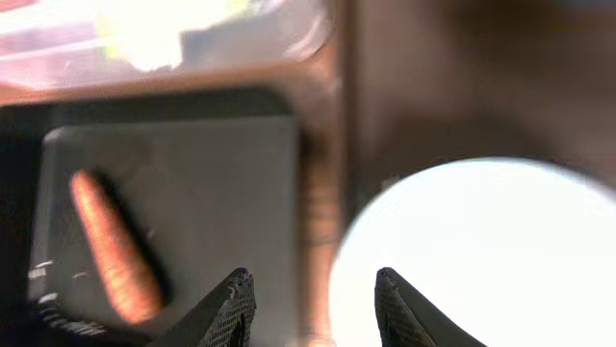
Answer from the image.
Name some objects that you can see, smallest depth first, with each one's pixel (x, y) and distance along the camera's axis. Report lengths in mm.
- orange carrot: [132, 287]; 208 mm
- gray tray: [205, 200]; 220 mm

